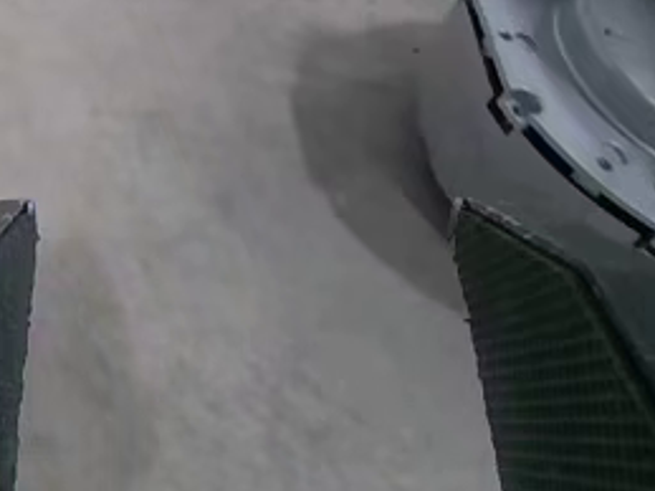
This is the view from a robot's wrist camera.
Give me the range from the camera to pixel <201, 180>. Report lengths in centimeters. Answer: 16.2 cm
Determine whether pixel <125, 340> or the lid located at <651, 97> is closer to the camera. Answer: Pixel <125, 340>
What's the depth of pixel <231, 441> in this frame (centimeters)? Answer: 13.2 cm
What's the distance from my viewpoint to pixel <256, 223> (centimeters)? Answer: 16.0 cm
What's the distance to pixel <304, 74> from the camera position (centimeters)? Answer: 19.1 cm
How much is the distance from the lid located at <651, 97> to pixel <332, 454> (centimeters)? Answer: 8.6 cm
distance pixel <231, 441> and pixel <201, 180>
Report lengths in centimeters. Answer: 4.7 cm
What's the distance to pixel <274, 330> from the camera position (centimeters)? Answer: 14.7 cm
